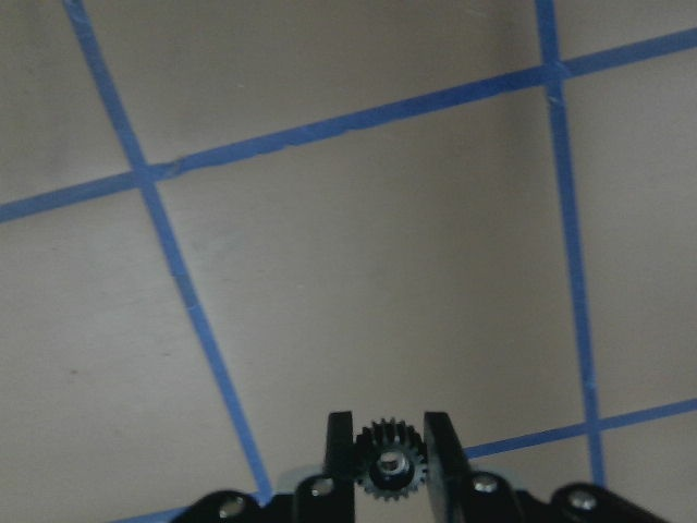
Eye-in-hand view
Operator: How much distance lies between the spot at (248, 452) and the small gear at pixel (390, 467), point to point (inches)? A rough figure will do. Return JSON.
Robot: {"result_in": 9}
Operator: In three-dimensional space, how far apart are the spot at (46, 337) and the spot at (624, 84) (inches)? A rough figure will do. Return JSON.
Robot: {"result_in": 15}
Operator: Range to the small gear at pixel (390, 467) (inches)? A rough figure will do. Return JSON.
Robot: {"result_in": 6}
